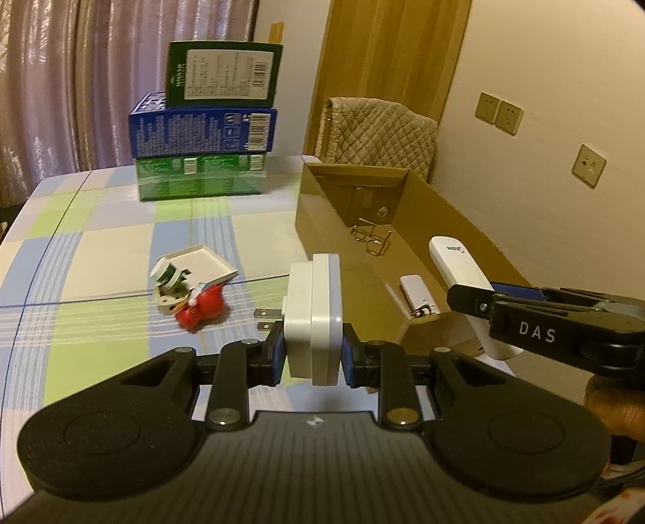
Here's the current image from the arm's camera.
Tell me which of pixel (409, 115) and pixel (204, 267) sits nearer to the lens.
Pixel (204, 267)
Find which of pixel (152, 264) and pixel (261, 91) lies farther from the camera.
Pixel (261, 91)
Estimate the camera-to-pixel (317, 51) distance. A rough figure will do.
68 centimeters
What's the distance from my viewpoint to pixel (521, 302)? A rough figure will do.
14 centimeters
